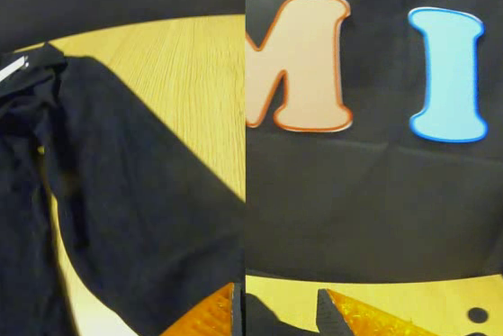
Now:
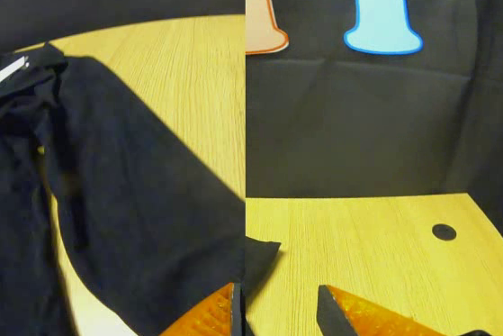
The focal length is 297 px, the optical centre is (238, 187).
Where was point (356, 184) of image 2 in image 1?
[399, 273]
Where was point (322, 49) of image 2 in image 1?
[386, 132]
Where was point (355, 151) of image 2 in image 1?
[405, 242]
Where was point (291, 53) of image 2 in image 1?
[353, 134]
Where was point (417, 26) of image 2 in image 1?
[484, 111]
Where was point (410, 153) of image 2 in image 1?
[457, 243]
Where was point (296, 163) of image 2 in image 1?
[342, 251]
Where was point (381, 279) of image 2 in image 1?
out of view
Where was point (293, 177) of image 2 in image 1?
[337, 265]
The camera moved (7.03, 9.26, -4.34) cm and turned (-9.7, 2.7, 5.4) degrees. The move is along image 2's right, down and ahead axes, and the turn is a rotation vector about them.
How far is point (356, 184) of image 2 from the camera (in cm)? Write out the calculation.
In image 1: (399, 273)
Lens distortion: too large to triangulate
Depth by eye: about 64.4 cm
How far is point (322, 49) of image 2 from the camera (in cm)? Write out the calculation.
In image 1: (386, 132)
Lens distortion: too large to triangulate
Depth by eye: about 52.9 cm
